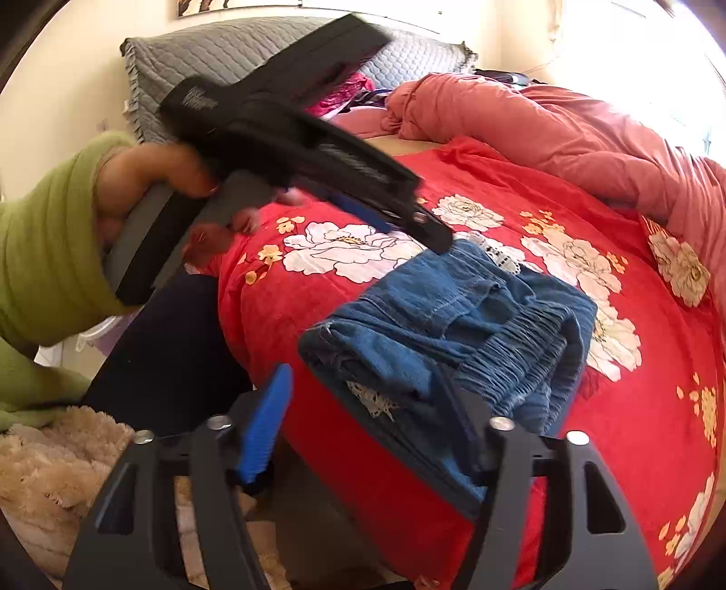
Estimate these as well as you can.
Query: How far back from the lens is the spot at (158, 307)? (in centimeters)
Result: 28 centimeters
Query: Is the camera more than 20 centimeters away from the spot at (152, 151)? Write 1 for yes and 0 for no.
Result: 0
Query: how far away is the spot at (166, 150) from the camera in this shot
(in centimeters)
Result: 9 centimeters
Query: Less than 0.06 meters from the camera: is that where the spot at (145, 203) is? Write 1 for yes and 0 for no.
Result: 0
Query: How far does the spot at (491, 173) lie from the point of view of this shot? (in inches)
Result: 21 inches
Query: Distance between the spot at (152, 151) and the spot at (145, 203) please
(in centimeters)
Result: 3 centimeters
